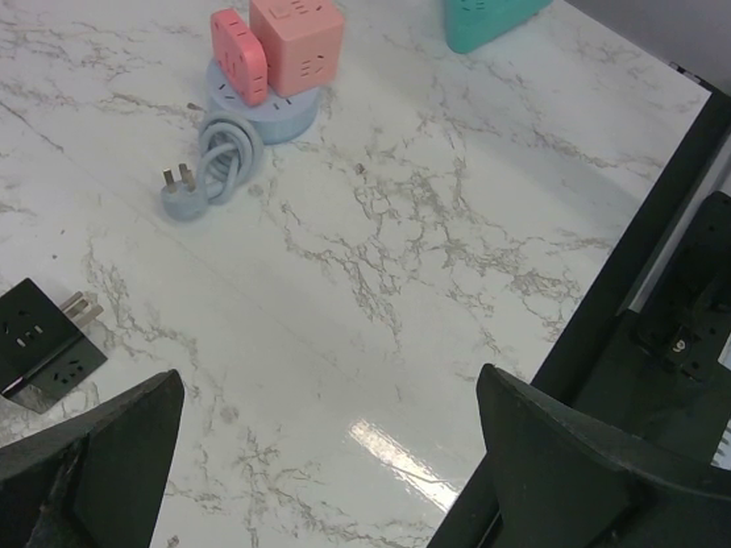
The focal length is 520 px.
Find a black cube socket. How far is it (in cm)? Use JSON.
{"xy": [24, 341], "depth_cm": 32.2}
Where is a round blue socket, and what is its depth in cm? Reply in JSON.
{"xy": [281, 119], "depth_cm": 44.5}
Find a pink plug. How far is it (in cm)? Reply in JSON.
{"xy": [237, 49], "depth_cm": 39.6}
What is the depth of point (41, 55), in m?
0.475
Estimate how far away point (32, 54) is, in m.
0.474
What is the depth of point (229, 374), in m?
0.389
